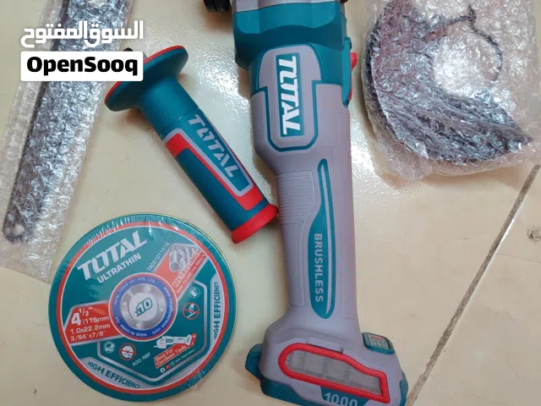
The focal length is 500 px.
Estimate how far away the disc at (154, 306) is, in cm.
32.1
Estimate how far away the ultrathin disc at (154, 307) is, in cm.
32.1
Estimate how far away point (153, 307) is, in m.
0.315
